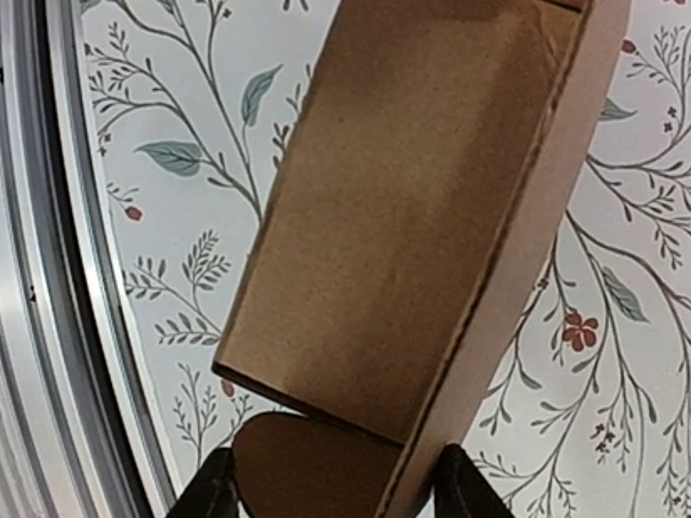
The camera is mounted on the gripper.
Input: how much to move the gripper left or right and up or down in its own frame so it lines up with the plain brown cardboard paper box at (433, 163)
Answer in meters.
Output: right: 0.021 and up: 0.040
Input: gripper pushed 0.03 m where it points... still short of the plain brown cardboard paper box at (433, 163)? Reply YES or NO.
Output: YES
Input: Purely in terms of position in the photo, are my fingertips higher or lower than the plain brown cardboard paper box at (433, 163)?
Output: lower
